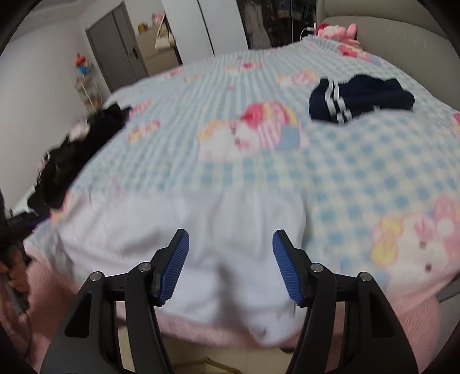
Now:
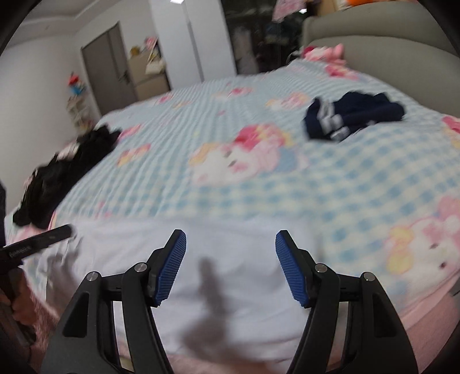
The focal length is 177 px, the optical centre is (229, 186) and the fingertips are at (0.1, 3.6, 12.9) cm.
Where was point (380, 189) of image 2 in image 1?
[377, 177]
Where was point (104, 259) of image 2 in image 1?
[115, 234]
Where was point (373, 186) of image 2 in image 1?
[370, 173]
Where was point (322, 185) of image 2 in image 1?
[320, 167]
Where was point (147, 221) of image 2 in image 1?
[154, 197]
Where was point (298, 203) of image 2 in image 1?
[295, 182]
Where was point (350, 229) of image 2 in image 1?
[341, 213]
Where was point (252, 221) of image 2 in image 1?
[252, 198]
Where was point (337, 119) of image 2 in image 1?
[341, 102]
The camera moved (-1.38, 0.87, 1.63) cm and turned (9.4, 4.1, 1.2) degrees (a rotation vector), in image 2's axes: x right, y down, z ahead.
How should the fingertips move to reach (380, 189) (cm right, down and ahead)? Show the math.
Match in image 1: (377, 177)
Lens distortion: too large to triangulate
Depth by eye ~ 15.2 cm
Right of the camera ~ 18.0 cm
Down from the camera ~ 0.3 cm
From the fingertips = (right, down, depth) - fingertips = (18.0, 0.3, 15.2) - (0.1, 3.6, 12.9) = (17.9, -3.3, 2.3) cm
Would closing now pinch that exact spot? no
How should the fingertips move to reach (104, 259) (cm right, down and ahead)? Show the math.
Match in image 1: (115, 234)
Lens distortion: too large to triangulate
Depth by eye ~ 14.6 cm
Right of the camera ~ -13.7 cm
Down from the camera ~ 7.9 cm
From the fingertips = (right, down, depth) - fingertips = (-13.7, 7.9, 14.6) - (0.1, 3.6, 12.9) = (-13.8, 4.3, 1.7) cm
Would closing now pinch that exact spot? no
